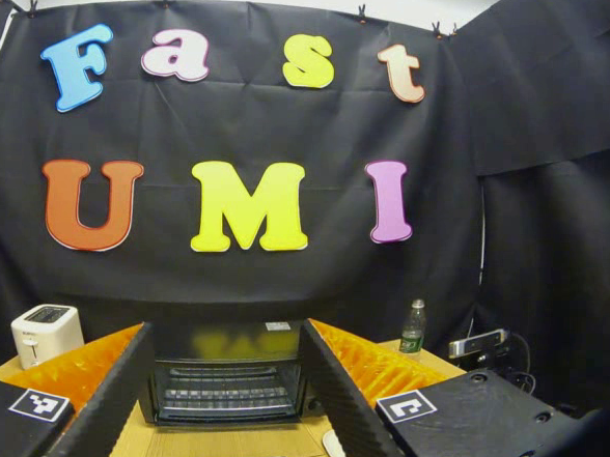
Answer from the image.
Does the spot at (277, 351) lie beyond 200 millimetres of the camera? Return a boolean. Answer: True
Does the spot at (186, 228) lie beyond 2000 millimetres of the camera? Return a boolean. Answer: False
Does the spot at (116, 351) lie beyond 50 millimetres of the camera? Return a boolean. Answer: True
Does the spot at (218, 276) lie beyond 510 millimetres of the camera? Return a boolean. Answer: True
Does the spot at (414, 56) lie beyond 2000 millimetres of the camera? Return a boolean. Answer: False
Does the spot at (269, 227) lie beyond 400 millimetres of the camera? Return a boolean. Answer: True
